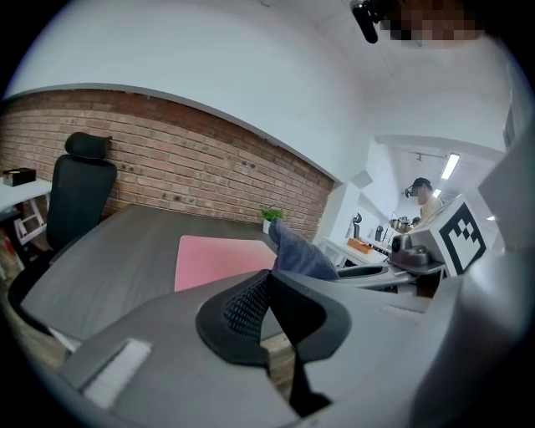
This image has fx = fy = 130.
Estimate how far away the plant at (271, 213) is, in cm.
99.0
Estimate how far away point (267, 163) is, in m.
0.980
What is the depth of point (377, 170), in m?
1.355
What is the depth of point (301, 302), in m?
0.070
